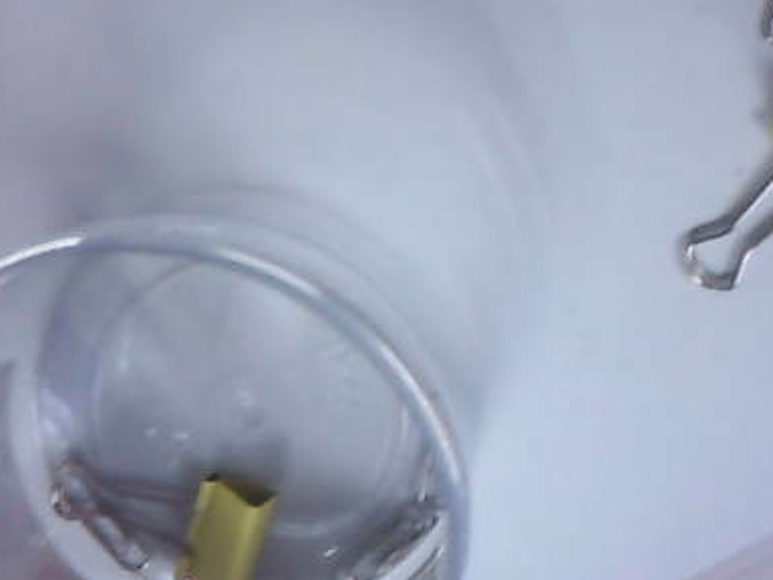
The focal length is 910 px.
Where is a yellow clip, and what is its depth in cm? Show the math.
Pixel: (230, 514)
Opposite edges: (187, 532), (258, 554)
Size in pixels = sqrt((258 - 187)^2 + (554 - 532)^2) = 74 px
True size: about 1.7 cm
Distance = focal length * true size / size in pixels = 910 * 1.7 / 74 = 20.9 cm
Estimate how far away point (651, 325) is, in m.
0.20
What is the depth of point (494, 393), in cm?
20.6
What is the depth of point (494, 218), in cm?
19.7
